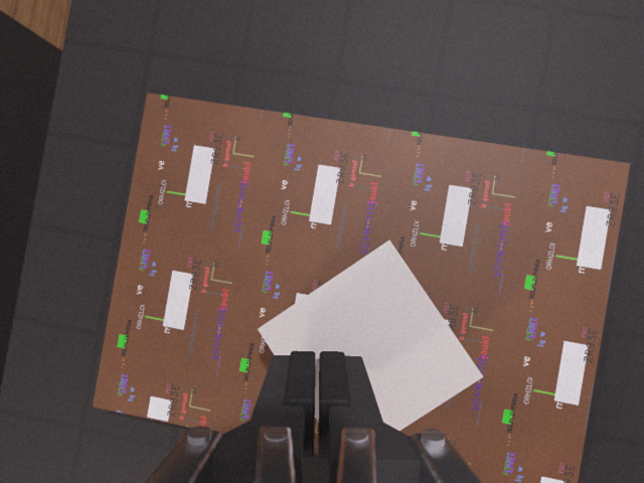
How far off is the cube seen at (381, 333) from whoever took this picture in cm?
It's about 15.5 centimeters away.
Which has more distance from the camera: the spot at pixel (217, 20) or the spot at pixel (283, 308)?
The spot at pixel (217, 20) is further away.
Give the 3D distance separating the cube seen at (381, 333) and the book seen at (319, 209). Measure in cm.
Best guess: 6.8 centimeters.
Of the two, the spot at pixel (3, 426) and the spot at pixel (599, 199), which is closest to the camera?
the spot at pixel (599, 199)
how far away is the book seen at (319, 209) from the camera in this shot
Measure in cm.
20.6 centimeters or so.
Can you tell how far the spot at pixel (475, 38) is from the camera in cm?
22.9 centimeters, roughly.
